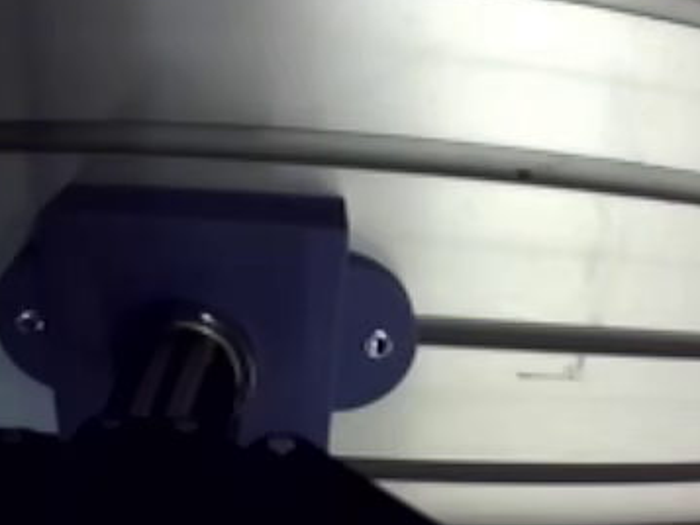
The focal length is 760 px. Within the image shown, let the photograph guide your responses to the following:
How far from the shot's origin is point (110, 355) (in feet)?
0.591

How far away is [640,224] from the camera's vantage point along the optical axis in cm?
20.2

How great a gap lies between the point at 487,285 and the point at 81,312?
4.28 inches

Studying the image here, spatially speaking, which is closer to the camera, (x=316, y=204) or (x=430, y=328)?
(x=316, y=204)

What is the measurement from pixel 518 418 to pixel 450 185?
0.078m

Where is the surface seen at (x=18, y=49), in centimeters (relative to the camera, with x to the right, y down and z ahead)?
(-8.5, -5.6, 17.7)

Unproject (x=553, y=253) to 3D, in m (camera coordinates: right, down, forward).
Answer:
(0.057, -0.003, 0.204)

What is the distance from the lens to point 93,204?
0.570ft

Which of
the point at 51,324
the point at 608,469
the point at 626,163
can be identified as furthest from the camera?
the point at 608,469

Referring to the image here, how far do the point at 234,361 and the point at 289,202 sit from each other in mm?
41

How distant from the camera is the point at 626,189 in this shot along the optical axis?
0.664ft

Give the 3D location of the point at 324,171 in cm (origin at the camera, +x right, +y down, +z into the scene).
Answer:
(-0.7, -2.4, 19.4)

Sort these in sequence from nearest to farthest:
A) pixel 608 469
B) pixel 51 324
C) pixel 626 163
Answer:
pixel 51 324 → pixel 626 163 → pixel 608 469

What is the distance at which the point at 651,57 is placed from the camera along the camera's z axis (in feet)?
0.605

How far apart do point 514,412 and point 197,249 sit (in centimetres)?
11.2

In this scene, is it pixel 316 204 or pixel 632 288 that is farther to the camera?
pixel 632 288

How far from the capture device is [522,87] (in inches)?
7.35

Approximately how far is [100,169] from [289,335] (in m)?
0.067

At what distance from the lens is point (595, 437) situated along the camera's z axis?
22.9cm

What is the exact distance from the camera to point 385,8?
178 millimetres

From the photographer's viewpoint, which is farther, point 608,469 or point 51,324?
point 608,469

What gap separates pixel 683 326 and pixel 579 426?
0.150ft

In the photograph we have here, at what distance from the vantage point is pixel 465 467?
0.237 m
